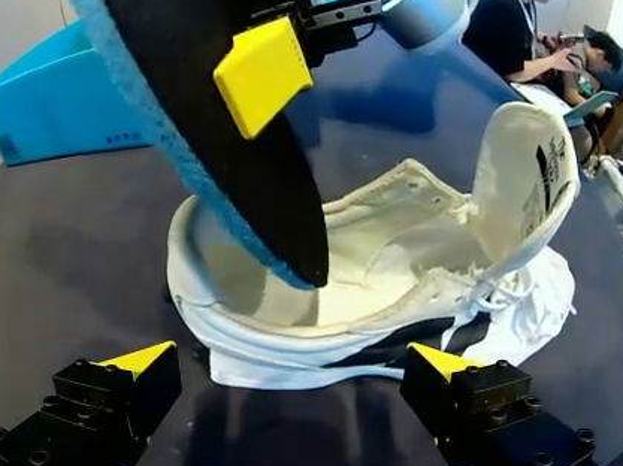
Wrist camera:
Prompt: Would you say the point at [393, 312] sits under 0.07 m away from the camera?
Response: No.

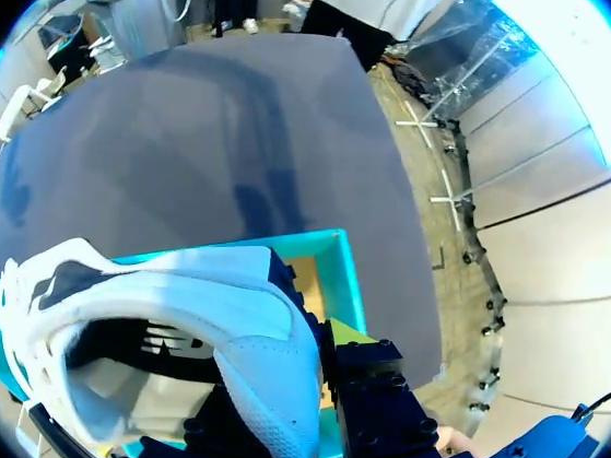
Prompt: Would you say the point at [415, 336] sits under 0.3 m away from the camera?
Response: No.

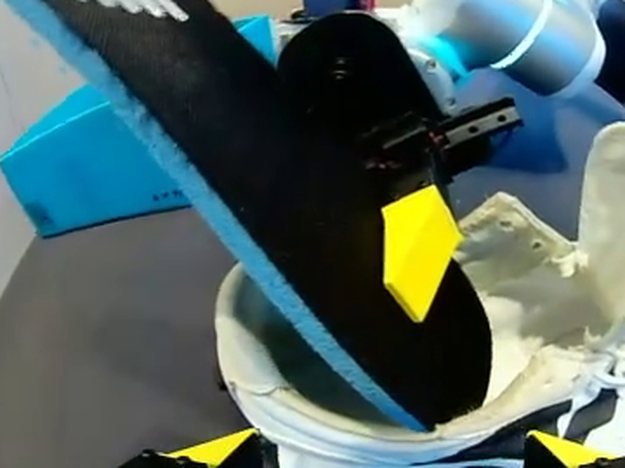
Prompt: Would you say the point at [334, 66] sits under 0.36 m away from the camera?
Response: Yes.

